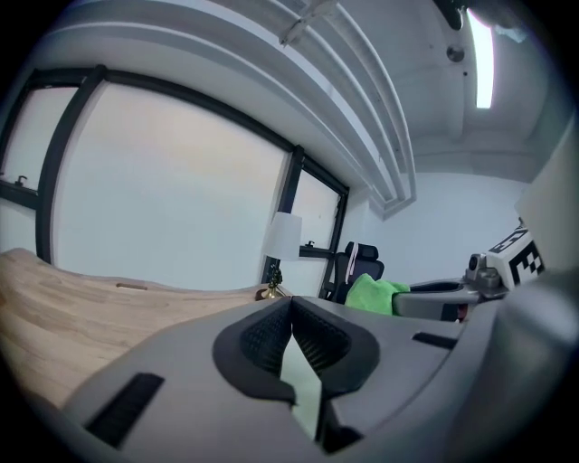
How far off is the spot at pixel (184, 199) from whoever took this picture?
approximately 67.8 cm

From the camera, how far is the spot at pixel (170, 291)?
approximately 37.9 cm

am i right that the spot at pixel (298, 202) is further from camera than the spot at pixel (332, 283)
yes

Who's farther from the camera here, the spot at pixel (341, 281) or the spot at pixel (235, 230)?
the spot at pixel (341, 281)

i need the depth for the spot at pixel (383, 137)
approximately 87.7 cm

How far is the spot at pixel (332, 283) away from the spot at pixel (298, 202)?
approximately 74.8 cm

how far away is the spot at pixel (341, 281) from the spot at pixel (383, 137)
approximately 136.9 cm

